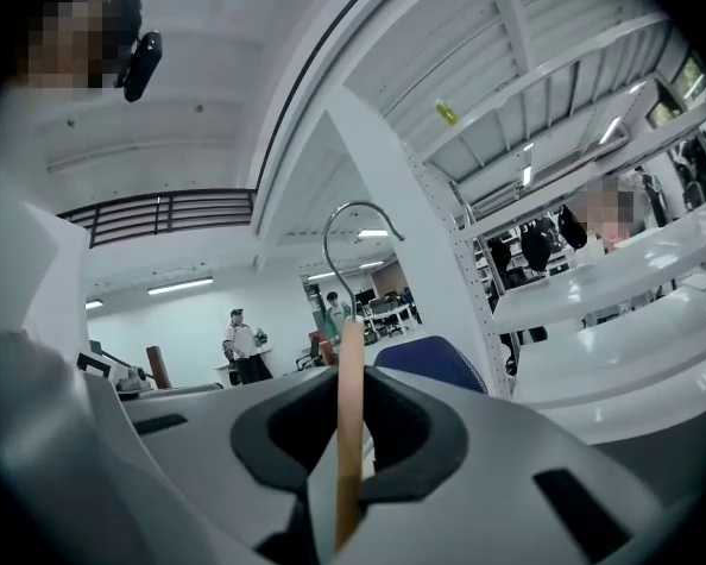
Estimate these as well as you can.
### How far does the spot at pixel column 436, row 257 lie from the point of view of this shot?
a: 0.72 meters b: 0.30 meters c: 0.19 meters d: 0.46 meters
a

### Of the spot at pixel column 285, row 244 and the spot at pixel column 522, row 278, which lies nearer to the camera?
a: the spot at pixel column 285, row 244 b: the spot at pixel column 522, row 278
b

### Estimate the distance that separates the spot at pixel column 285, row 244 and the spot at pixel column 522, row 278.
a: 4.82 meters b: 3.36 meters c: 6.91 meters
b

